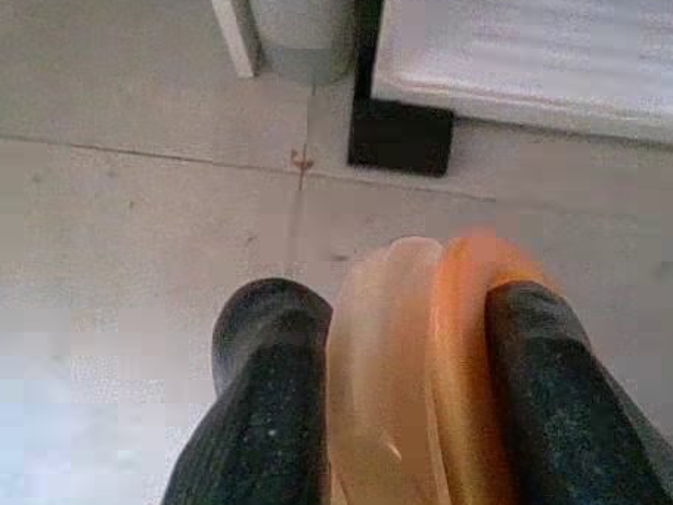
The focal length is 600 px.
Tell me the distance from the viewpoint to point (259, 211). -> 67.9 cm, roughly.
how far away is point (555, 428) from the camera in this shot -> Approximately 6.0 cm.
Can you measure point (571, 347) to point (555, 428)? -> roughly 1.2 cm
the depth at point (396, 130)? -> Approximately 65.6 cm.
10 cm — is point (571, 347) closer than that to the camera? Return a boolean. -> True
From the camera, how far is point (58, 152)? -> 69.5 cm from the camera.
